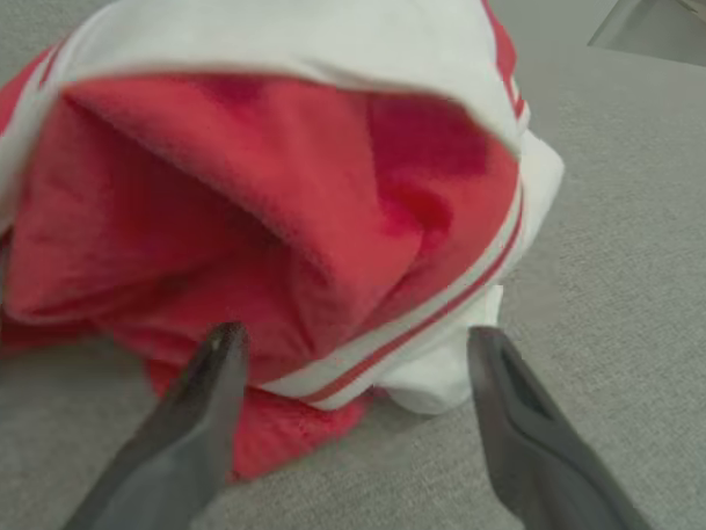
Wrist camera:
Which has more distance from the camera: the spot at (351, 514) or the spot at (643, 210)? The spot at (643, 210).
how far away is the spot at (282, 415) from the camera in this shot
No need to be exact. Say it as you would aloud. Six inches.
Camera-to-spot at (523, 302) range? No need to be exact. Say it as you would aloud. Nine inches.
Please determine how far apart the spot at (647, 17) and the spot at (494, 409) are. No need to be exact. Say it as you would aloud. One hundred forty-four inches.
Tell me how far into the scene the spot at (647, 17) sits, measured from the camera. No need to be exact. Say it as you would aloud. One hundred twenty-three inches.
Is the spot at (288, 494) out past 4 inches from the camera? Yes.
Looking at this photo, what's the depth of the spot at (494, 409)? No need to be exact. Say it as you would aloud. Four inches.
